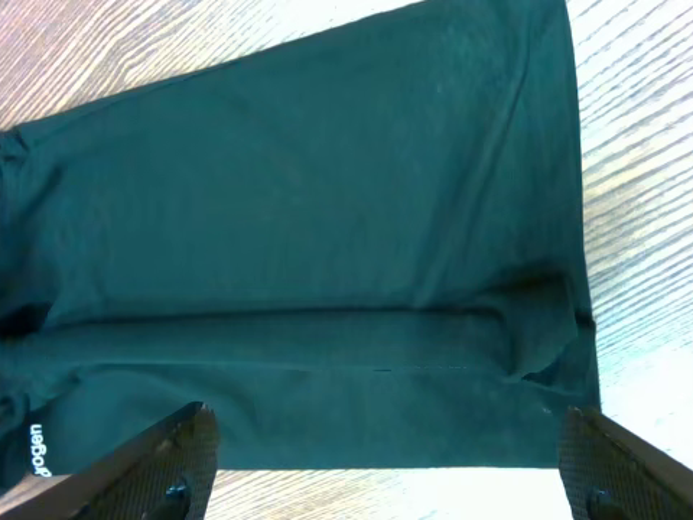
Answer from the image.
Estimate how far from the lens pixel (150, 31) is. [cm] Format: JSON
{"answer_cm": 31.8}
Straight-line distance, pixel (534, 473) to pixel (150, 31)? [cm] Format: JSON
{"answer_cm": 38.6}
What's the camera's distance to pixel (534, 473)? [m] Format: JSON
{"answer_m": 0.297}
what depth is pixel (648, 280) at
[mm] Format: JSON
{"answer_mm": 253}
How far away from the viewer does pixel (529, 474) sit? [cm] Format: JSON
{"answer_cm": 29.8}
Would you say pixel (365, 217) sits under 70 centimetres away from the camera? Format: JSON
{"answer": true}
